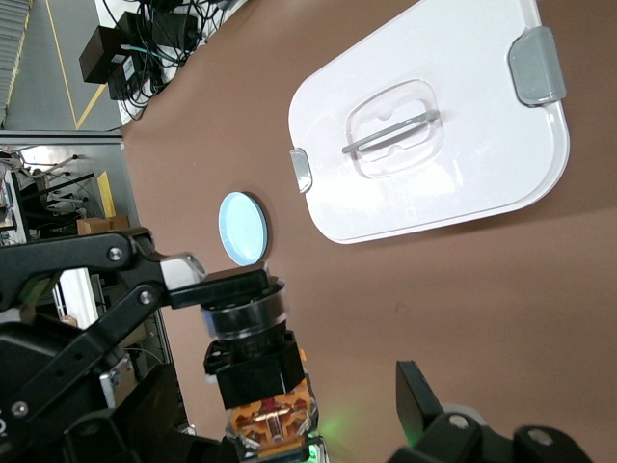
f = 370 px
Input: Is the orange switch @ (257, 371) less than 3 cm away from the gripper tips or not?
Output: no
